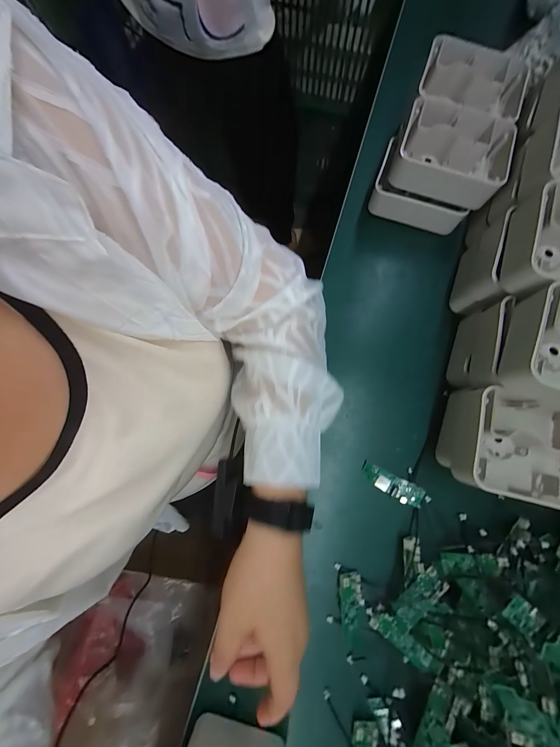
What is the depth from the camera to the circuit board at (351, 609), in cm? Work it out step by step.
Opposite edges: (344, 568), (350, 641)
Actual span across the view ≈ 7.9 cm
Span in pixels = √((350 − 344)² + (641 − 568)²) = 73 px
Focal length ≈ 280 px
Depth = focal length × actual span ÷ span in pixels = 280 × 7.9 ÷ 73 = 30.3 cm
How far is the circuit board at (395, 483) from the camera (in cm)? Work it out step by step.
Opposite edges: (362, 469), (430, 501)
Actual span across the view ≈ 8.9 cm
Span in pixels = √((430 − 362)² + (501 − 469)²) = 75 px
Depth = focal length × actual span ÷ span in pixels = 280 × 8.9 ÷ 75 = 33.2 cm
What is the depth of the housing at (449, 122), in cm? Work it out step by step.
Opposite edges: (486, 46), (439, 203)
Actual span across the view ≈ 21.0 cm
Span in pixels = √((486 − 439)² + (203 − 46)²) = 164 px
Depth = focal length × actual span ÷ span in pixels = 280 × 21.0 ÷ 164 = 35.9 cm
